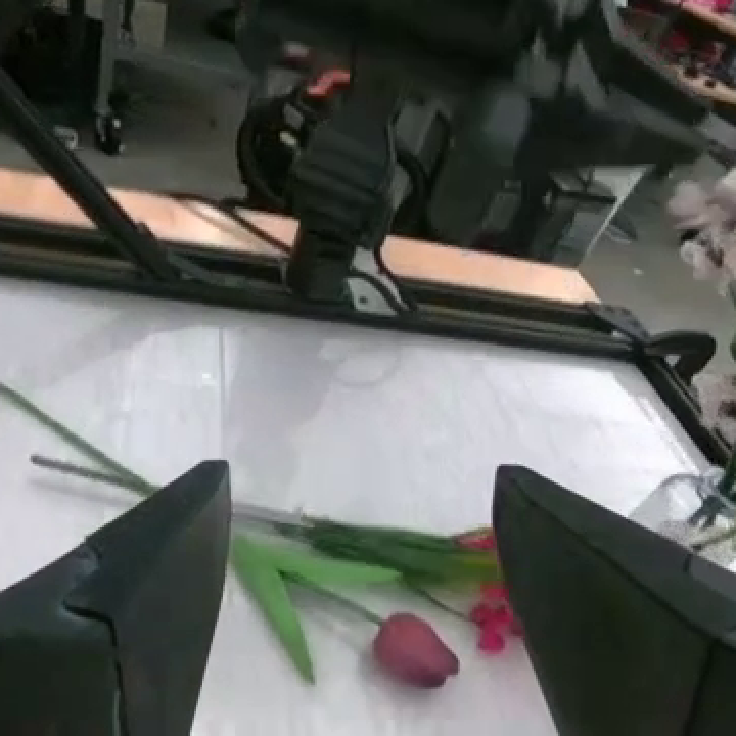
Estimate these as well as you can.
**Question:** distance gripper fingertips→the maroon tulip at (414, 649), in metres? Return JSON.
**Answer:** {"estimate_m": 0.272}

